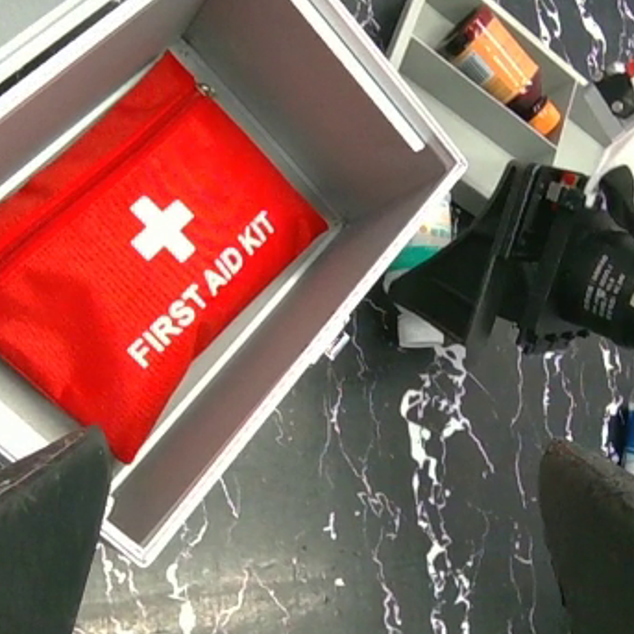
Which side would I find the case at x=6, y=26 on relative to my fingers, left or right? Left
How far forward is the case at x=6, y=26, measured from the fingertips along where the gripper points? No need to be exact. Don't use digits. Seven inches
